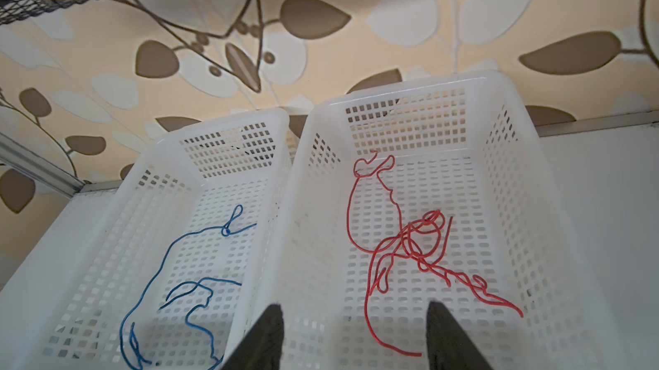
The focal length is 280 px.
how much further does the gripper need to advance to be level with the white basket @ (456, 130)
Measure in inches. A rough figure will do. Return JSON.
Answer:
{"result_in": 12}
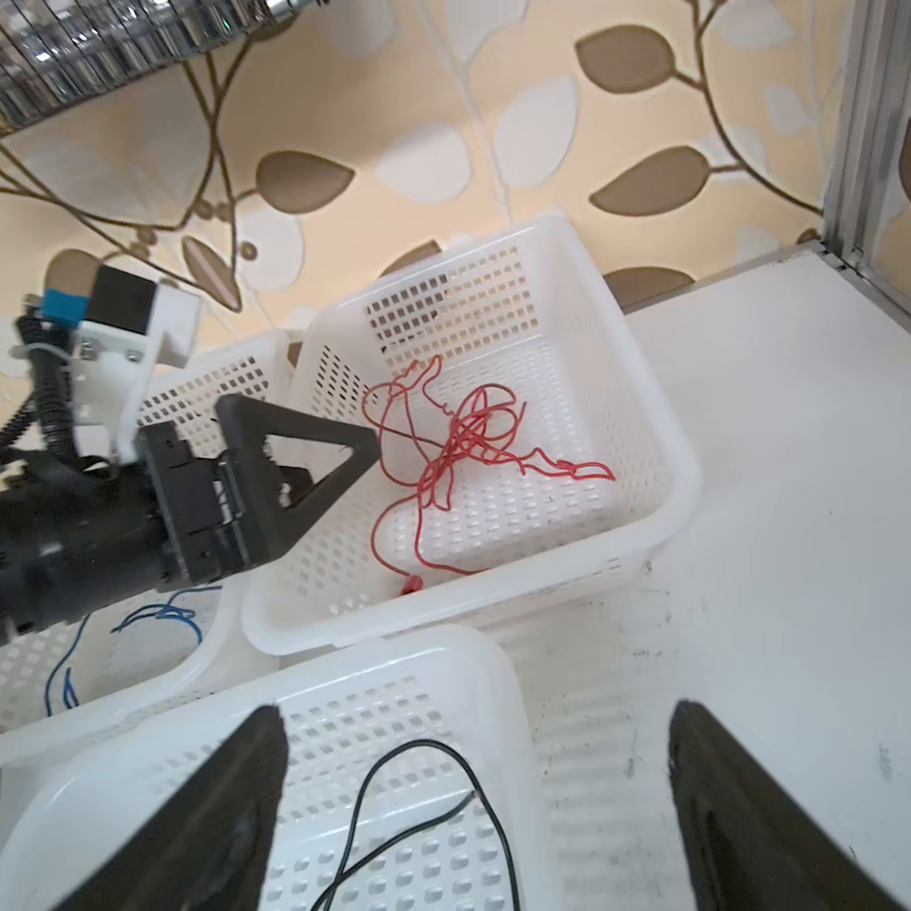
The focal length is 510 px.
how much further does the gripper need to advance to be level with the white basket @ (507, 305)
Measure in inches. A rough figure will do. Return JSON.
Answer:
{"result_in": 18}
